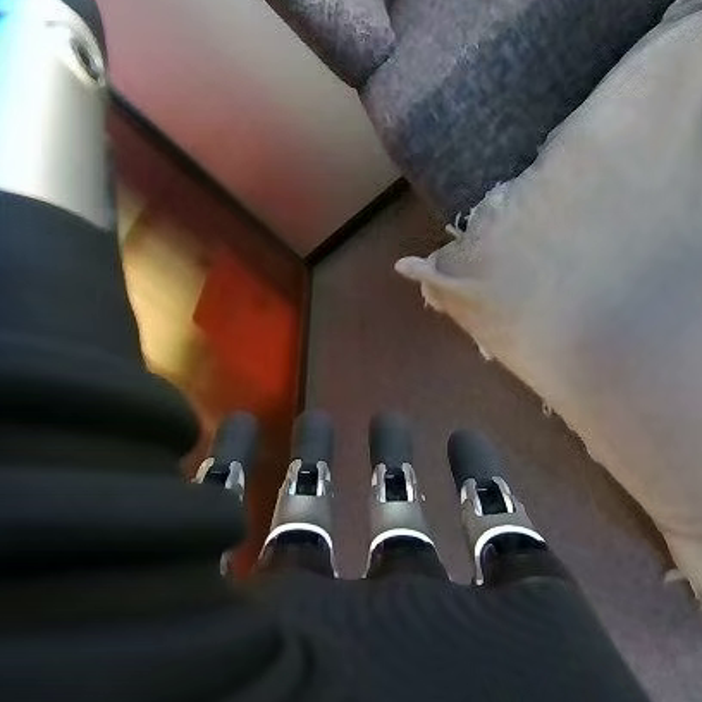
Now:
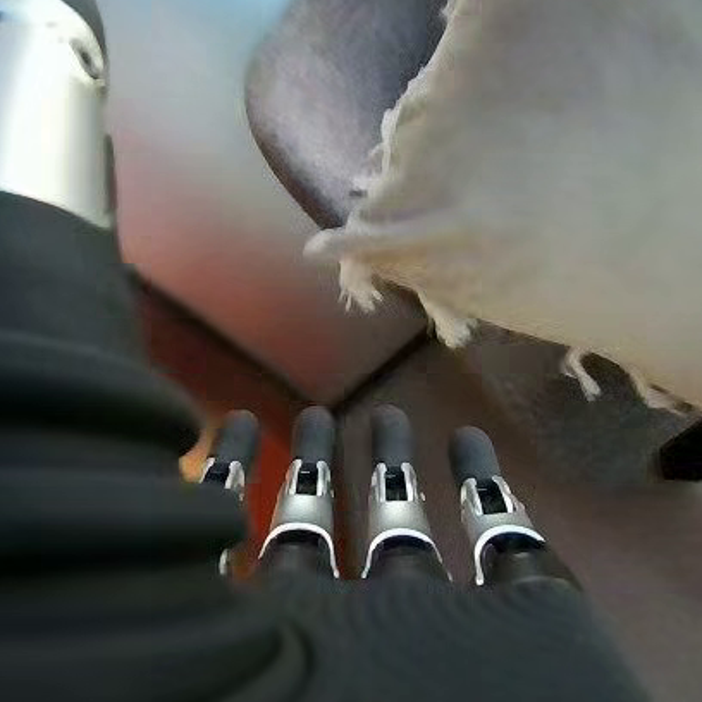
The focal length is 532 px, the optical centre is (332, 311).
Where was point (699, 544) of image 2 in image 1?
hidden
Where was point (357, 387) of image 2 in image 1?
[350, 223]
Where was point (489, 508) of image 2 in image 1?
on the gripper
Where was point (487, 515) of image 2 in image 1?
on the gripper
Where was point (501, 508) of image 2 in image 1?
on the gripper
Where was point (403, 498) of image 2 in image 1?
on the gripper
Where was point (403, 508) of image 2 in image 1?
on the gripper
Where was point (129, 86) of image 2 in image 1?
out of view
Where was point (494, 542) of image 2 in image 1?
on the gripper
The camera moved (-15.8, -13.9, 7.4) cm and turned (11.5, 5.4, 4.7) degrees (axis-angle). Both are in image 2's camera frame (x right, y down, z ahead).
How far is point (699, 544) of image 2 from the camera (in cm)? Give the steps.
Same point in image 1: hidden, so can't triangulate
Depth by eye ≈ 62.4 cm
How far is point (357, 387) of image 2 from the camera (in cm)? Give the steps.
Same point in image 1: (350, 223)
Lens distortion: small
With the camera's turn undone = (350, 223) rotated by (-11.5, -5.4, -4.7) degrees = (297, 331)
Shift in x = 297 − 357 = -60 px
Pixels from centre = 297 − 332 = -35 px
Depth = (focal length × move right − pixels from centre × move ahead) / shift = (532 × (-15.8) − (-35) × 7.4) / (-60) = (-8405.6 − (-259)) / (-60) = -8146.6 / (-60) = 135.8 cm
